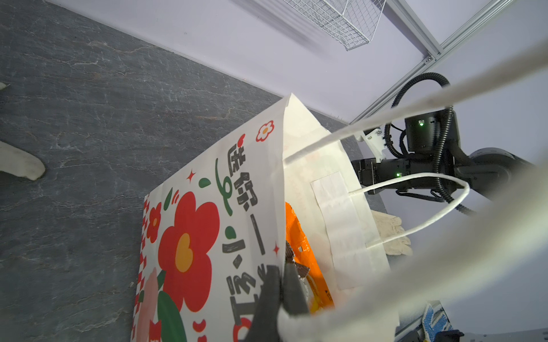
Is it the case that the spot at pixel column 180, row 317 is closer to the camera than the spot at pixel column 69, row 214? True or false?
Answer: true
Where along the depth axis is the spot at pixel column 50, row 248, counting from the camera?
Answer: around 24 cm
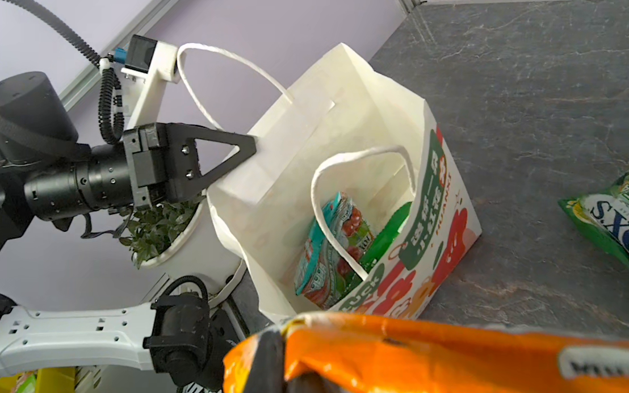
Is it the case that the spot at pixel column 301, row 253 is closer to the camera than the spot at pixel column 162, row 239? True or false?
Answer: true
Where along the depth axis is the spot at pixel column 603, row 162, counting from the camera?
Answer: around 46 cm
